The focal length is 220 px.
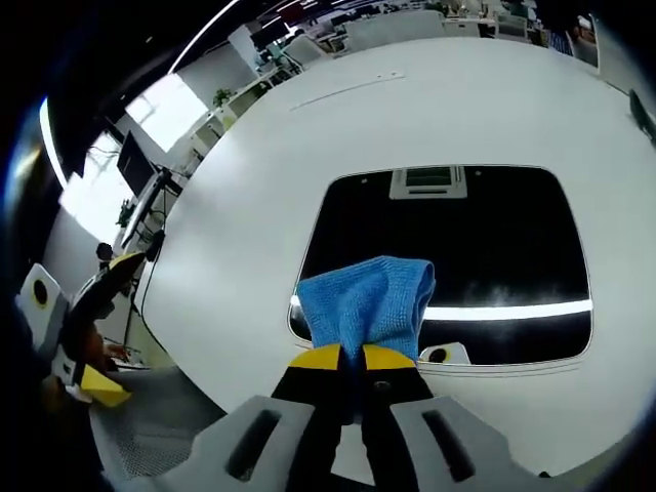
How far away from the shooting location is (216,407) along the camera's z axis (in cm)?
15.5

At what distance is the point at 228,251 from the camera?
258 millimetres

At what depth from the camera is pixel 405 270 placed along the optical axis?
0.112 meters

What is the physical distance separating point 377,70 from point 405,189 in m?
0.445

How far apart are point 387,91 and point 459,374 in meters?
0.413

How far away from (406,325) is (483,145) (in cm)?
20.3

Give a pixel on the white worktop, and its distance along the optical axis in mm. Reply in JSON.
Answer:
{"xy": [246, 195], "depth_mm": 307}

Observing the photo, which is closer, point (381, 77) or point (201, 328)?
point (201, 328)

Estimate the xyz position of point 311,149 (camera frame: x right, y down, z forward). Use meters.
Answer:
(-0.044, -0.148, 0.292)

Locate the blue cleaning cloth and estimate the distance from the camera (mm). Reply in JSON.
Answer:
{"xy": [367, 302], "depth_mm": 111}

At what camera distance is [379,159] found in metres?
0.220

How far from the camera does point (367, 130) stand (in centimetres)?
25.9

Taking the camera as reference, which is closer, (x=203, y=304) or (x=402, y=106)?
(x=203, y=304)

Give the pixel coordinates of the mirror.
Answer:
[451,241]

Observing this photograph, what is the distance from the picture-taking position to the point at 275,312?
0.600 feet

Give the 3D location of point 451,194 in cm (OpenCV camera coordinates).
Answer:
(9.3, -4.7, 16.1)

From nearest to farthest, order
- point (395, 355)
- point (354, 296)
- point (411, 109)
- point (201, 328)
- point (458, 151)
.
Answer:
point (395, 355), point (354, 296), point (458, 151), point (201, 328), point (411, 109)

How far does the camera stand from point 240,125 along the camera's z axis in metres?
0.652

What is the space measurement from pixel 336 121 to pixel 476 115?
21.5 cm

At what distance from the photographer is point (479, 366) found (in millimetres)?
101
